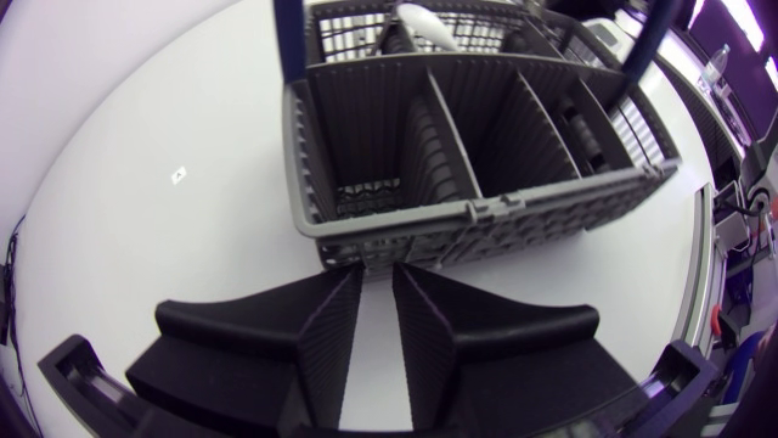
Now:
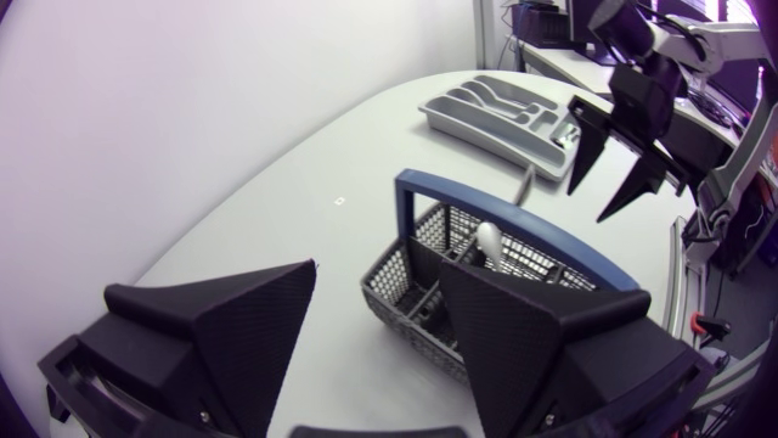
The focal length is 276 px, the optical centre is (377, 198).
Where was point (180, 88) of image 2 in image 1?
out of view
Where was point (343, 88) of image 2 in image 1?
out of view
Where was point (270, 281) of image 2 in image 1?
on the gripper
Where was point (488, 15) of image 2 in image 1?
out of view
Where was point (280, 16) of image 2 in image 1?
out of view
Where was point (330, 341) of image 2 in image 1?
[217, 218]
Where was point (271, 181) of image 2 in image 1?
[216, 24]
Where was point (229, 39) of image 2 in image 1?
out of view
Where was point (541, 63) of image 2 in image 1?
out of view
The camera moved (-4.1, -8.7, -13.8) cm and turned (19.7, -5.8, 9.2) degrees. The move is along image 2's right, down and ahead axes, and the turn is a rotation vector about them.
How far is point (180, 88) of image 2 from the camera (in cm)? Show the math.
Same point in image 1: out of view, so can't triangulate
Depth ≈ 43.2 cm
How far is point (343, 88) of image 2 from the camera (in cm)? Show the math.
Same point in image 1: out of view, so can't triangulate
Depth ≈ 76.7 cm
